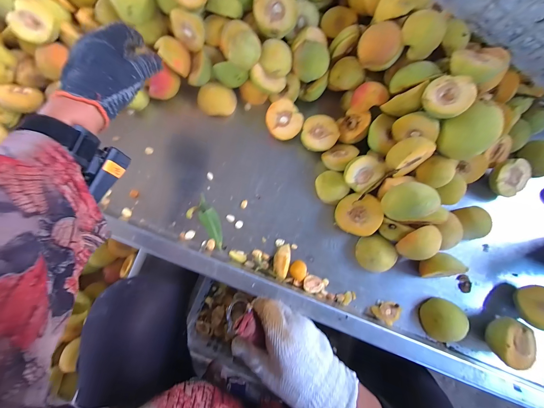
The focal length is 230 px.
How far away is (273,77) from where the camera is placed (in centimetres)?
40.8

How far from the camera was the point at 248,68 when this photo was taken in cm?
38.7

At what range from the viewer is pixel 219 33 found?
389 millimetres

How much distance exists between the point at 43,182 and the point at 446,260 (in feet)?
1.584

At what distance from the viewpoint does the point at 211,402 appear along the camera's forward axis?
269mm

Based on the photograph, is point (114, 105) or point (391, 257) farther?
point (391, 257)

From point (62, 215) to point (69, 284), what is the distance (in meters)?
0.065

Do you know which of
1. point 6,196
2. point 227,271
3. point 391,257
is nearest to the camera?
point 6,196

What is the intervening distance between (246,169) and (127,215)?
22.1cm

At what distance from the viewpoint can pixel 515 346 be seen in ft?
1.065

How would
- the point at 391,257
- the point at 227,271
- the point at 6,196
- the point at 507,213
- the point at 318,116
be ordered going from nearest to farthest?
the point at 6,196 → the point at 227,271 → the point at 391,257 → the point at 318,116 → the point at 507,213

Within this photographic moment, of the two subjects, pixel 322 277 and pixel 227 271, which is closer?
pixel 227 271

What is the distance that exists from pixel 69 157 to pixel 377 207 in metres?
0.398

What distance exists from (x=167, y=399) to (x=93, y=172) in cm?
25.2

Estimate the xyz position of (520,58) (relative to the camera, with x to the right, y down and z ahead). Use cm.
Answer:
(42.1, -24.6, 39.6)

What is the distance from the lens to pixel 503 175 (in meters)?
0.397

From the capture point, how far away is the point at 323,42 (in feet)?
1.362

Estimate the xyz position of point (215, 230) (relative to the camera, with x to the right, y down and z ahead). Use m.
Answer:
(-0.096, 0.046, 0.399)

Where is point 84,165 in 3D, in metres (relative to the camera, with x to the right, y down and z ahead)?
(-0.190, -0.039, 0.236)

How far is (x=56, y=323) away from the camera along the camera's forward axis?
8.33 inches

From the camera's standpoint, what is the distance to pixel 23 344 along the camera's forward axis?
0.538ft

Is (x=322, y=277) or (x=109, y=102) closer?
(x=109, y=102)

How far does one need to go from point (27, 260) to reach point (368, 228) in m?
0.392
